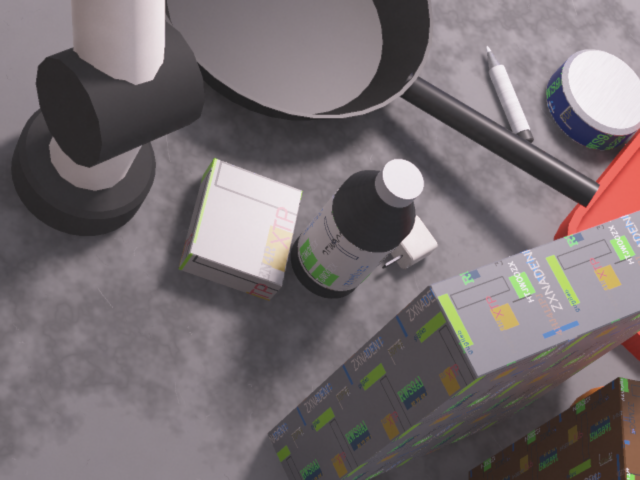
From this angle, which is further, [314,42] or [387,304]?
[314,42]

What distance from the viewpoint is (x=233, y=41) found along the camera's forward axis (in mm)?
1100

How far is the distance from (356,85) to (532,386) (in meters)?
0.33

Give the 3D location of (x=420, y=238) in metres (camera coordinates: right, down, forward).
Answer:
(0.077, -0.001, 1.065)

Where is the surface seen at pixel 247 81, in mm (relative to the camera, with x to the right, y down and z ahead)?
(-57, -124, 1088)

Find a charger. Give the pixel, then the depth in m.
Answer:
(414, 246), 1.059 m

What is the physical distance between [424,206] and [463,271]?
0.06m

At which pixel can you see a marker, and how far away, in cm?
[508, 98], 117.2 cm

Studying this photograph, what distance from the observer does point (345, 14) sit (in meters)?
1.16

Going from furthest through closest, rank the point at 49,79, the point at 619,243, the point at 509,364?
1. the point at 49,79
2. the point at 619,243
3. the point at 509,364

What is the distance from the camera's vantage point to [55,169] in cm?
95.5

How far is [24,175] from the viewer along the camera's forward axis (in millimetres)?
950

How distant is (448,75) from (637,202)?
0.20 metres

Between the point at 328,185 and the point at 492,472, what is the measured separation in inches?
10.06

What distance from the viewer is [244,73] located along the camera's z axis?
1.09m

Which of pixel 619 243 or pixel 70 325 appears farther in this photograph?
pixel 70 325

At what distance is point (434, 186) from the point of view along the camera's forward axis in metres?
1.12

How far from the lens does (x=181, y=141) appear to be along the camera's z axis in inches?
41.17

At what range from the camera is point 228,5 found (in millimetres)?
1113
